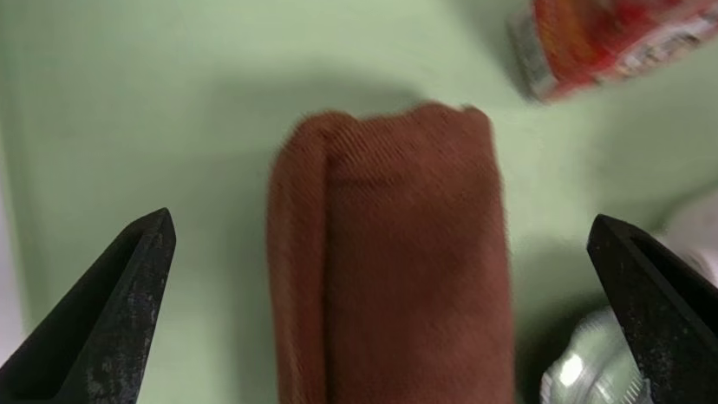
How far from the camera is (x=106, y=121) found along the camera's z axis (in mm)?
194

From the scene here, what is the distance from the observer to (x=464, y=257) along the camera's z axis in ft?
0.49

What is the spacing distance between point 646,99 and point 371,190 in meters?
0.14

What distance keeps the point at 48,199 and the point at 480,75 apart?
16.2 centimetres

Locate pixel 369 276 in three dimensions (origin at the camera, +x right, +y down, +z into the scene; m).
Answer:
(0.003, 0.020, 0.145)

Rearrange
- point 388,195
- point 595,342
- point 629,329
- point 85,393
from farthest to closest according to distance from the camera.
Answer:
point 595,342, point 388,195, point 629,329, point 85,393

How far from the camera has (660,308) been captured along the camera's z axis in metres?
0.10

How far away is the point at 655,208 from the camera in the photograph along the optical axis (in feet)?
0.74

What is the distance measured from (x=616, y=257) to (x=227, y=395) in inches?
5.85

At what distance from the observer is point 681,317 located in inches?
3.48

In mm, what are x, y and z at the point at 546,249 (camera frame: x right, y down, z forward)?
(73, 19, 220)

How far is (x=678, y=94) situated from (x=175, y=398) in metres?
0.23

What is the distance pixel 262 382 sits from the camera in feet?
0.67

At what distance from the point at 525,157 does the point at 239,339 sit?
0.13m

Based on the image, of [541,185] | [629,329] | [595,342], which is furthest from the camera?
[541,185]

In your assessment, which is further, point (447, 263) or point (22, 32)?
point (22, 32)

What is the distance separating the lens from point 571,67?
0.18m

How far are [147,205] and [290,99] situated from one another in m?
0.06

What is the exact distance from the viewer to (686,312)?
8.9 cm

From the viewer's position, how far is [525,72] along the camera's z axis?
0.711 feet

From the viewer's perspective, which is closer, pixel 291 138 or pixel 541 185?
pixel 291 138

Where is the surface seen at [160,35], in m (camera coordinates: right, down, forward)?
(-0.069, -0.058, 0.197)

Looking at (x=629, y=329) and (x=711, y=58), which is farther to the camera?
(x=711, y=58)
